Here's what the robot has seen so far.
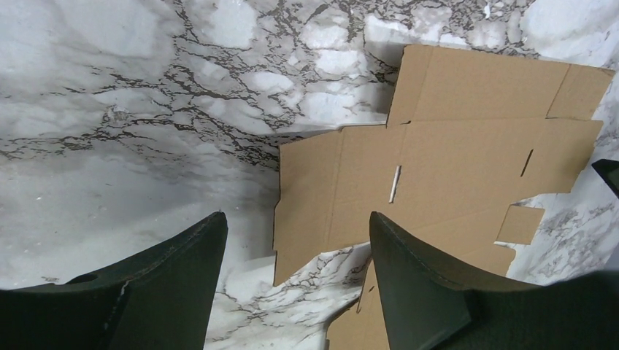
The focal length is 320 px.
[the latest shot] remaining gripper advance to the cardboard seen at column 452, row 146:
9.3 centimetres
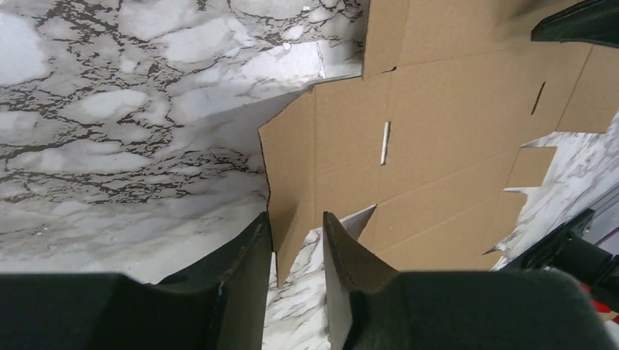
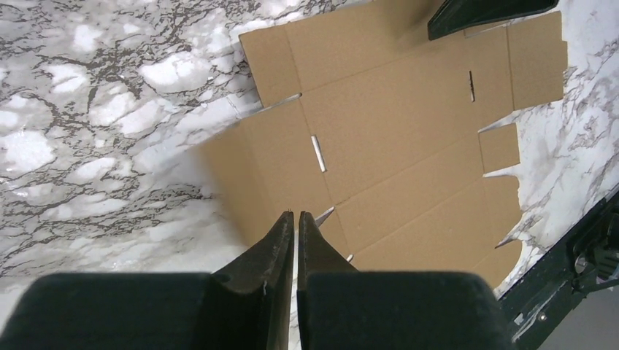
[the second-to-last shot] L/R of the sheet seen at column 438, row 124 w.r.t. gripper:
right
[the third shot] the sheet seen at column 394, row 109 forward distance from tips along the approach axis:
13.6 centimetres
